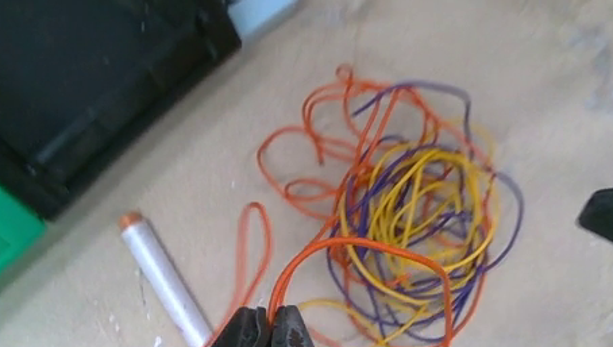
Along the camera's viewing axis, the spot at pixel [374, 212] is 267 millimetres out.
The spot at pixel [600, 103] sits 345 millimetres from the camera.
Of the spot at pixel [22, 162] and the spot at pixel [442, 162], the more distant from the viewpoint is the spot at pixel [442, 162].
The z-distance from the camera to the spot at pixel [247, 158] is 299 millimetres.
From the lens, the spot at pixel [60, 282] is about 271 millimetres away.
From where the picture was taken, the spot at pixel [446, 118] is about 325 millimetres away.
